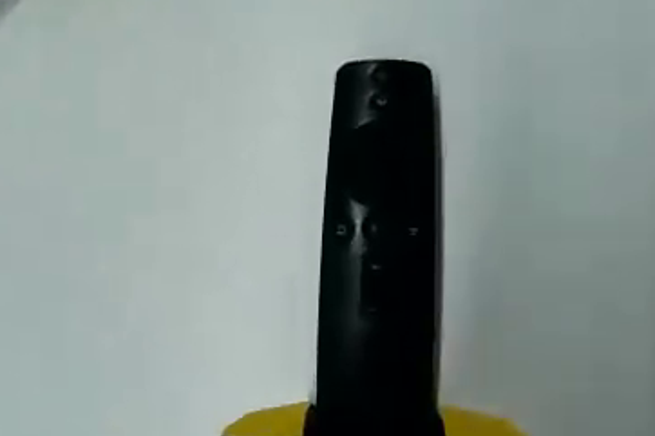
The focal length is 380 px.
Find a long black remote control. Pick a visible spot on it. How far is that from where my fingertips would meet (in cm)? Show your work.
Where the fingertips would meet: at (369, 361), depth ≈ 12.4 cm
Long black remote control: at (377, 413), depth ≈ 10.3 cm
Forward = object depth - fingertip depth = 10.3 - 12.4 = -2.1 cm
Right of the fingertips ≈ 0.3 cm
Down from the fingertips ≈ 0.9 cm
Total distance = √(forward² + right² + down²) = √((-2.1)² + 0.3² + 0.9²) = 2.3 cm
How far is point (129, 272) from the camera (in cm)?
13.9
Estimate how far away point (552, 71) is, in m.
0.152
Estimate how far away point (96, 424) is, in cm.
12.3
